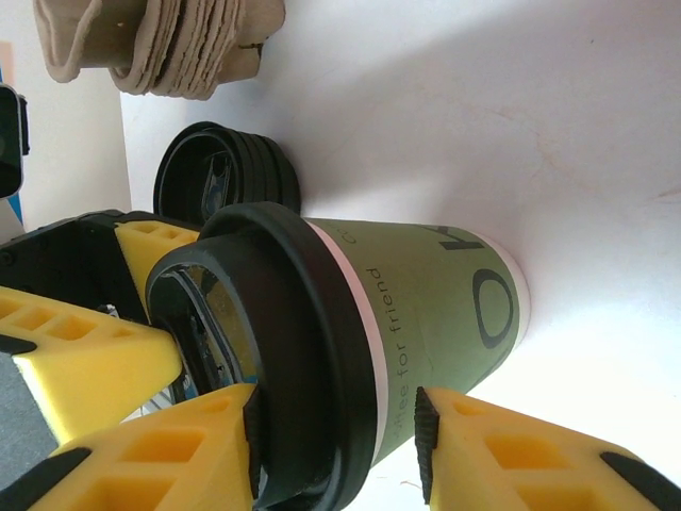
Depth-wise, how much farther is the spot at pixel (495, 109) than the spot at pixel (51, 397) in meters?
0.058 m
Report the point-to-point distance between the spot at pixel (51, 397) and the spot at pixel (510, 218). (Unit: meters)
0.165 m
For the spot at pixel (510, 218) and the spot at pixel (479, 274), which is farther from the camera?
the spot at pixel (510, 218)
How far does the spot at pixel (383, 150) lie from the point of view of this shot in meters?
0.216 m
